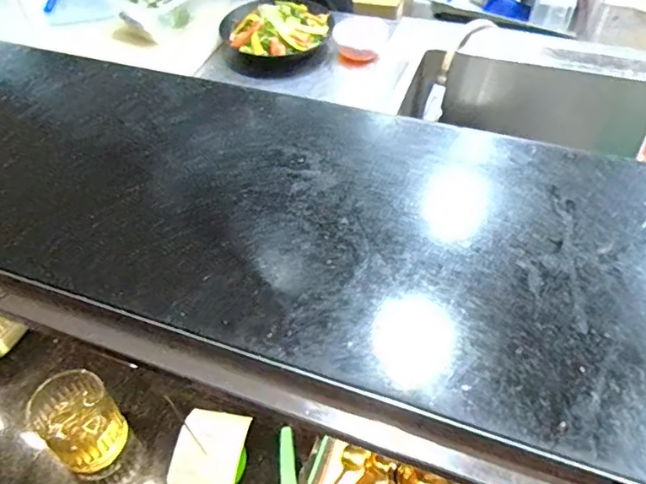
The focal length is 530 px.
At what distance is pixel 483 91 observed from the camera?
54.65 inches

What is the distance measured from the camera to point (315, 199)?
0.450 metres

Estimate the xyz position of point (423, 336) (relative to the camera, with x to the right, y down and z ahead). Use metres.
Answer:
(0.067, 0.064, 0.361)

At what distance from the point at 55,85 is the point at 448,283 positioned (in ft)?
1.587

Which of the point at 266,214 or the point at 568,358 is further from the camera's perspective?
the point at 266,214

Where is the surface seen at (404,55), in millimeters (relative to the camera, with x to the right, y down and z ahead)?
(161, -372, 1076)

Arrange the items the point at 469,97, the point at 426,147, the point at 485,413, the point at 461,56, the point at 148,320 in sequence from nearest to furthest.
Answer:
1. the point at 485,413
2. the point at 148,320
3. the point at 426,147
4. the point at 461,56
5. the point at 469,97

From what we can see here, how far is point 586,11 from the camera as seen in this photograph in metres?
1.680

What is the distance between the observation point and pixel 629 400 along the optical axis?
32.8 cm

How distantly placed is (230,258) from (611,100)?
1.156 metres

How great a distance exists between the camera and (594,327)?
36.2 cm

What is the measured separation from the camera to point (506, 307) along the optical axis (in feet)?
1.228

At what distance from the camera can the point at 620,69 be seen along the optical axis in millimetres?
1046

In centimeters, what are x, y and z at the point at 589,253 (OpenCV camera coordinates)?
(19.8, 0.9, 40.7)

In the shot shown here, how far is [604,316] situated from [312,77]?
2.785 ft

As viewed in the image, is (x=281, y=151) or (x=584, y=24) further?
(x=584, y=24)

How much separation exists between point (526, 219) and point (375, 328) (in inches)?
6.33

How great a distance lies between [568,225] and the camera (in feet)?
1.394

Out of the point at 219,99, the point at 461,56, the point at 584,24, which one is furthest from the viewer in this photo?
the point at 584,24

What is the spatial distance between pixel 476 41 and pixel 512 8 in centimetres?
92.7

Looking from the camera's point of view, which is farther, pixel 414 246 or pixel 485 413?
pixel 414 246

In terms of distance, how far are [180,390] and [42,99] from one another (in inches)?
14.95

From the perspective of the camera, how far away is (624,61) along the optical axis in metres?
1.037
